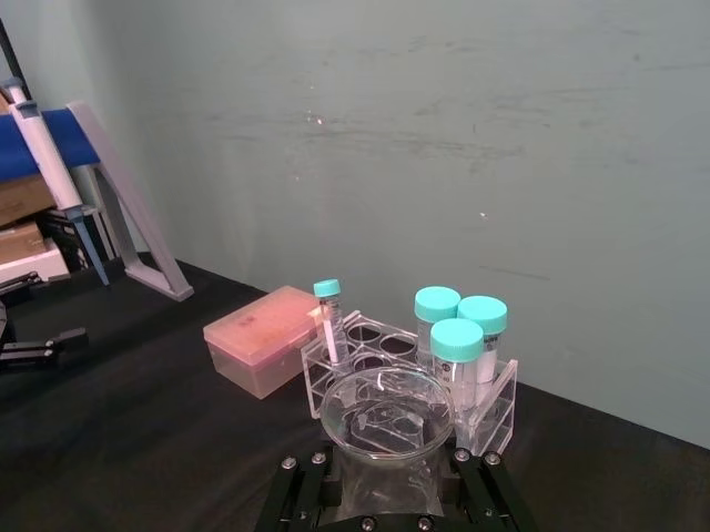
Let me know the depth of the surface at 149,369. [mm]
480mm
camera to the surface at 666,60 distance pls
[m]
0.471m
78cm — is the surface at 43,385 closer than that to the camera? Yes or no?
yes
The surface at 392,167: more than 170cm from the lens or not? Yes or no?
no
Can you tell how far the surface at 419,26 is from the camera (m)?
0.622m
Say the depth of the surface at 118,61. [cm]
115.9cm
